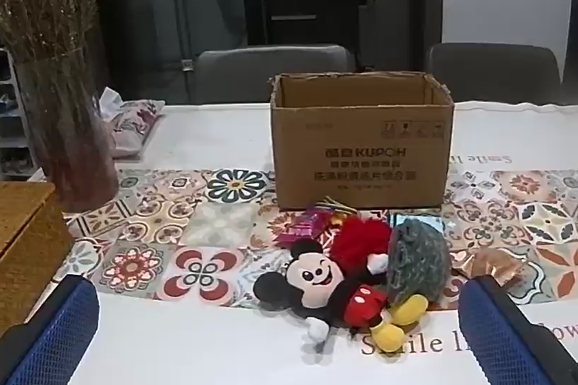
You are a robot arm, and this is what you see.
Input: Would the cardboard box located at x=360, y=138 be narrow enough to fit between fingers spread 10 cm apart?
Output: no
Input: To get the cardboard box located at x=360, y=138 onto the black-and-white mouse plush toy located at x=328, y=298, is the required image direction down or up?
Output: down
